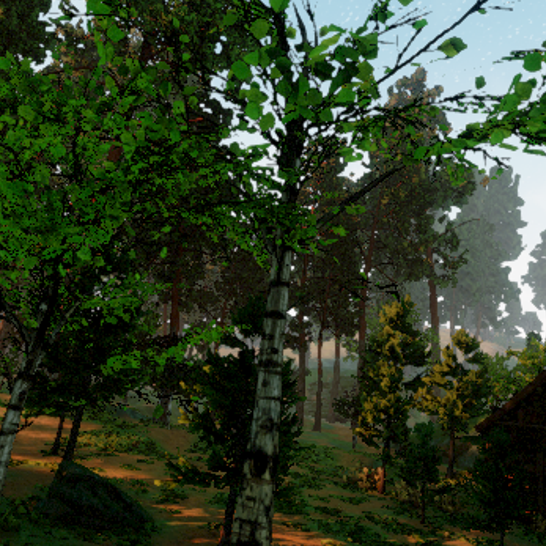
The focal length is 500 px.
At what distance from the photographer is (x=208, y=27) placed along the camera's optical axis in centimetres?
4019

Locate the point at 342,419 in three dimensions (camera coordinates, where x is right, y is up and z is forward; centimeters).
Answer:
(1031, -2176, 7552)

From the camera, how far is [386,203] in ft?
204

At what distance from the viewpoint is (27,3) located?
41812 millimetres

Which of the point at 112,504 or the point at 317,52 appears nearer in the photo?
the point at 317,52

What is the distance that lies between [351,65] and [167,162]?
111 inches

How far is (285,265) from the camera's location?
8.59 metres

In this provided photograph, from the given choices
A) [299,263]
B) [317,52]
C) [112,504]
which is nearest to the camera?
[317,52]

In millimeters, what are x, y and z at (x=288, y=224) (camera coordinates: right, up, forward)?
(233, 737, 7527)

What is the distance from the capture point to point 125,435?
28744 mm

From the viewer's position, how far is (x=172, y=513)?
1546cm

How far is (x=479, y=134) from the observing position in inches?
266

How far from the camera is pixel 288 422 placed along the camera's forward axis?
12.3 m

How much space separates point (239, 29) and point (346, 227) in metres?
27.1

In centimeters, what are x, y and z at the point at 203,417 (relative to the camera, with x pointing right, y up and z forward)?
(-169, -352, 1234)

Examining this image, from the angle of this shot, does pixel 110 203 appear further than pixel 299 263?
No

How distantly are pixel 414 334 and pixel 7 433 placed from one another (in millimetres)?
32755

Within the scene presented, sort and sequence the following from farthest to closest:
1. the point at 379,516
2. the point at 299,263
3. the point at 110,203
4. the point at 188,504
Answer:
the point at 299,263, the point at 379,516, the point at 188,504, the point at 110,203

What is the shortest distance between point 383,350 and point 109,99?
31.2 metres

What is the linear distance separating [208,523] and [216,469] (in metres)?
4.44

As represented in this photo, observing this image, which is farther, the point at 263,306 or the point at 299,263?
the point at 299,263

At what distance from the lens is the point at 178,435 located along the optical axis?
3210cm

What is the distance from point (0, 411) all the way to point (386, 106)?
60115 millimetres
